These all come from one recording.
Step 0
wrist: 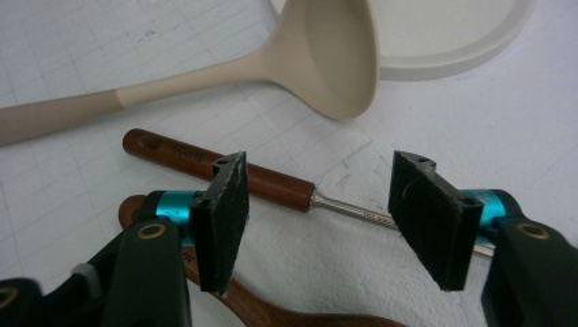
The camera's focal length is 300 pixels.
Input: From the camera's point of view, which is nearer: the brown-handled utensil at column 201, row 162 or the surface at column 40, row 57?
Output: The brown-handled utensil at column 201, row 162.
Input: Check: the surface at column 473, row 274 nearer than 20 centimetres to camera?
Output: Yes.
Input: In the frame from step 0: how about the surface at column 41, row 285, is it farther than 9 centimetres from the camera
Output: Yes.
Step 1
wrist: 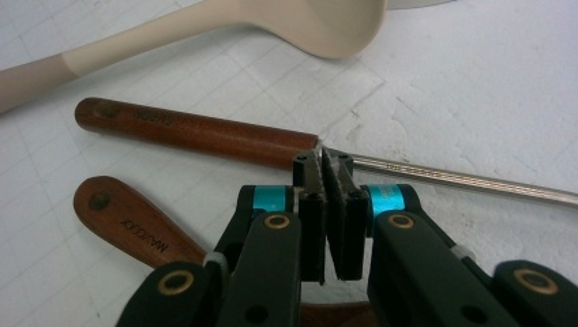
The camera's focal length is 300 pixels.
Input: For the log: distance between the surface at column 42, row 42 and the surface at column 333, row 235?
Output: 23.1 centimetres.
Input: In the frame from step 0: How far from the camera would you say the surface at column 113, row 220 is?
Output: 17.9 centimetres.
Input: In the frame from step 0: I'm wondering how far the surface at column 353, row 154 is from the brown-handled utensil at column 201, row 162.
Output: 9.3 centimetres.
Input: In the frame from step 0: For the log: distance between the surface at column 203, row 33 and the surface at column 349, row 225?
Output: 18.8 centimetres.
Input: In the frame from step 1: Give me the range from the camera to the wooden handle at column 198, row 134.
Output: 13.4 centimetres.
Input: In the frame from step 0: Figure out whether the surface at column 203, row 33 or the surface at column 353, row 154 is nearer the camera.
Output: The surface at column 353, row 154.
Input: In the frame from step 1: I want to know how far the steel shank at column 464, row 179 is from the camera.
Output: 12.3 centimetres.
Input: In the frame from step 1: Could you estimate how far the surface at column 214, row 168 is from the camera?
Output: 14.2 centimetres.
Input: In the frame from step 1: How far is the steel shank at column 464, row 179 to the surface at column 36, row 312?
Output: 19.1 centimetres.
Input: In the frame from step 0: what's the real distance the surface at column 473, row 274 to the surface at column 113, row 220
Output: 20.5 centimetres.
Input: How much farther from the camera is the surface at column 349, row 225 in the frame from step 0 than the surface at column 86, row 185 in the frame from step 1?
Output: 3.4 centimetres.
